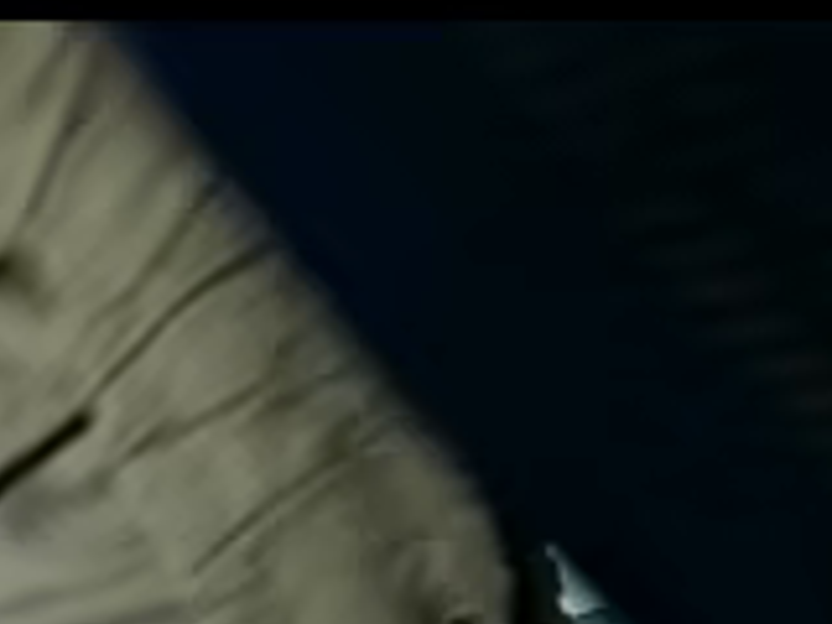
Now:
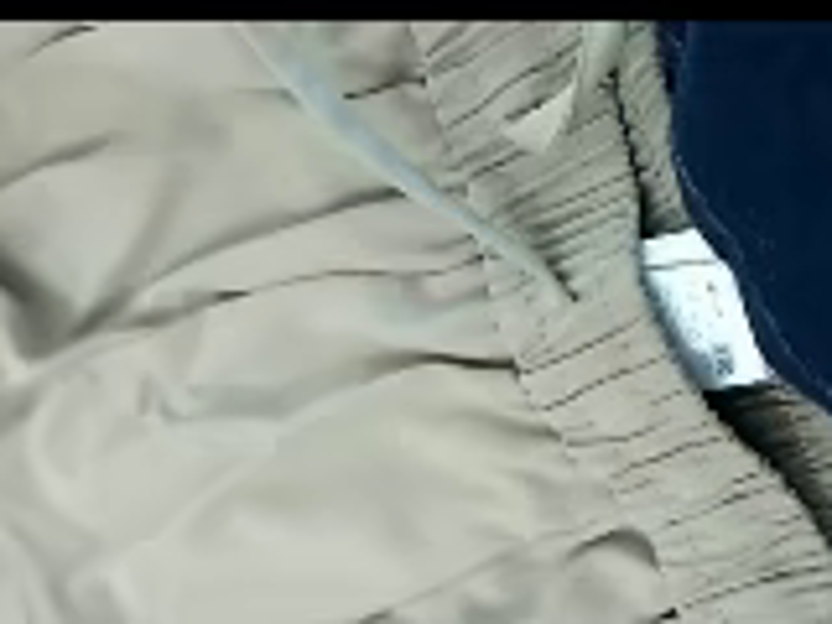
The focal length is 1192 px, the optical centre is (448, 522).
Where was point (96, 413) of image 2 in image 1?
out of view
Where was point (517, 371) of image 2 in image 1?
out of view
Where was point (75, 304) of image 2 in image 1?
out of view
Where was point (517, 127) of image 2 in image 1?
out of view
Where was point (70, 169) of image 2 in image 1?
out of view
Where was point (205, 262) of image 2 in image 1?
out of view
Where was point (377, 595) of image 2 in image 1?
out of view
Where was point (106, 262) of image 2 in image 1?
out of view
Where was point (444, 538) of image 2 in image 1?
out of view
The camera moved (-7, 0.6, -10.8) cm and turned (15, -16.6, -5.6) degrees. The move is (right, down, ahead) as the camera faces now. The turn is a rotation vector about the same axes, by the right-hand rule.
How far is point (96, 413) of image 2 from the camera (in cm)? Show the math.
In image 1: out of view, so can't triangulate
Depth by eye ≈ 44.1 cm
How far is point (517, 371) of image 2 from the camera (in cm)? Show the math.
In image 1: out of view, so can't triangulate
Depth by eye ≈ 36.7 cm
